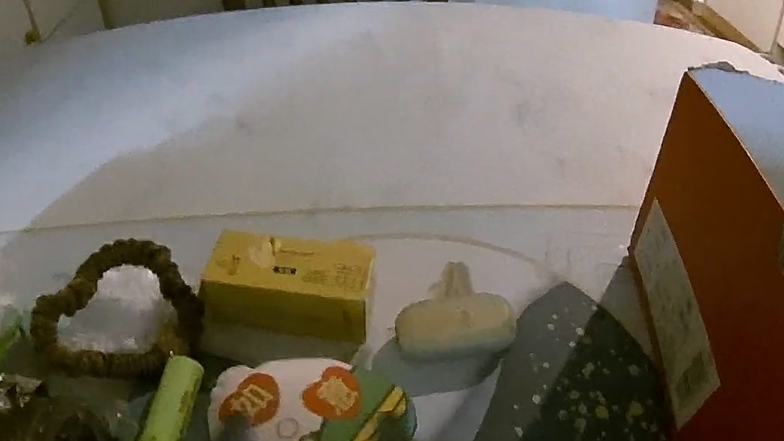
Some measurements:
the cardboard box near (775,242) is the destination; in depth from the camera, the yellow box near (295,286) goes closer
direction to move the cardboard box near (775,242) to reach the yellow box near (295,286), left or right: left
